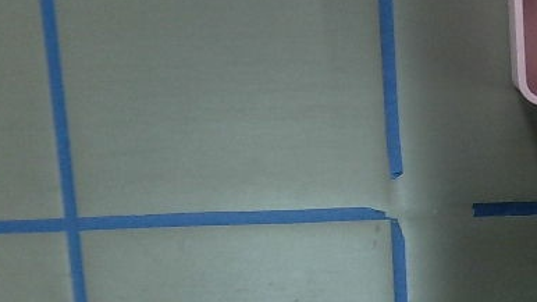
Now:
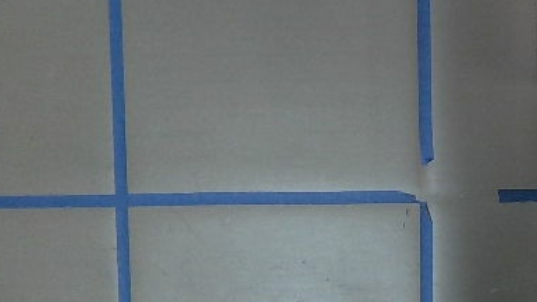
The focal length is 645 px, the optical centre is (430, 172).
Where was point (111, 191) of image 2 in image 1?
[60, 214]
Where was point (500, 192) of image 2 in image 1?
[474, 206]
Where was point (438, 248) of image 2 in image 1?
[411, 266]
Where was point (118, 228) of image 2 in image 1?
[71, 254]
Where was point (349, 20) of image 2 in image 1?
[308, 27]
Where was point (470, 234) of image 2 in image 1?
[444, 251]
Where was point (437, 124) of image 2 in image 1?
[406, 137]
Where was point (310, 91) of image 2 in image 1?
[270, 104]
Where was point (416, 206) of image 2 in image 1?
[387, 223]
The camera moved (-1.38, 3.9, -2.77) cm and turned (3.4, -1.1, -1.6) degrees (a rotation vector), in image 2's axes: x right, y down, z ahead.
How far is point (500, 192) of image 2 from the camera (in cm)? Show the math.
Same point in image 1: (474, 206)
Lens distortion: small
Corrected for the turn = (474, 206) rotated by (-3.4, 1.1, 1.6) degrees = (485, 246)
Parallax in y = 246 − 192 = 54 px
Pixels from centre = 246 − 172 = 74 px
Depth = (focal length × move down − pixels from centre × move ahead) ÷ parallax = (645 × 3.9 − 74 × (-2.77)) ÷ 54 = (2515.5 − (-204.98)) ÷ 54 = 2720.48 ÷ 54 = 50.4 cm
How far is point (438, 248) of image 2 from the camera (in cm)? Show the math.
Same point in image 1: (411, 266)
Lens distortion: small
Corrected for the turn = (411, 266) rotated by (-3.4, 1.1, 1.6) degrees = (420, 305)
Parallax in y = 305 − 248 = 57 px
Pixels from centre = 305 − 172 = 133 px
Depth = (focal length × move down − pixels from centre × move ahead) ÷ parallax = (645 × 3.9 − 133 × (-2.77)) ÷ 57 = (2515.5 − (-368.41)) ÷ 57 = 2883.91 ÷ 57 = 50.6 cm
